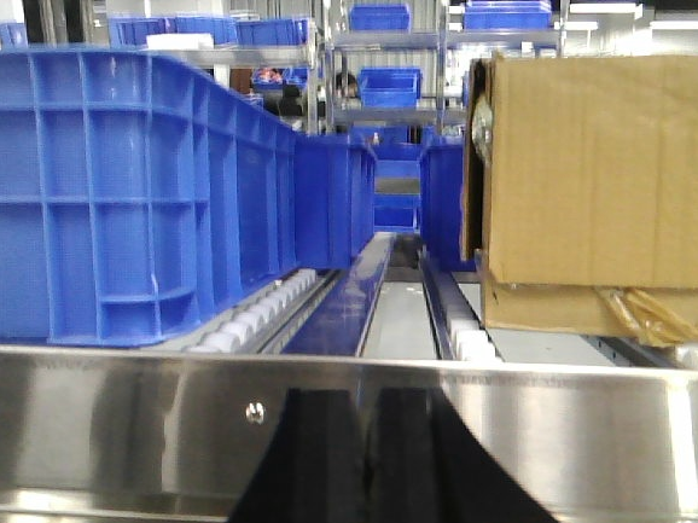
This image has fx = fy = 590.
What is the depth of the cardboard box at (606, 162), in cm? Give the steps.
Actual size ~ 18.3 cm
Endpoints: (606, 58), (606, 333)
Apparent size = 333 - 58 = 275 px
Distance from the camera = focal length * actual size / apparent size = 590 * 18.3 / 275 = 39.3 cm
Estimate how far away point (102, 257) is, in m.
0.325
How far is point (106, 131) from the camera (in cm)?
31.4
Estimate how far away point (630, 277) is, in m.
0.400
